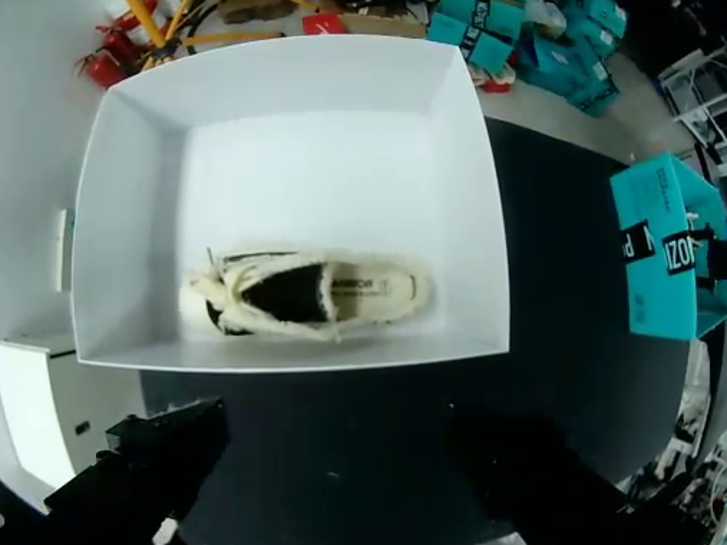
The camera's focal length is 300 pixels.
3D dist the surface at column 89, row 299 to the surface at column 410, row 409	379 mm.
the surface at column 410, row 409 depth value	339 mm.
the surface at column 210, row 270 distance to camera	271 mm.
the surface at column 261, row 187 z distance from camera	341 mm.
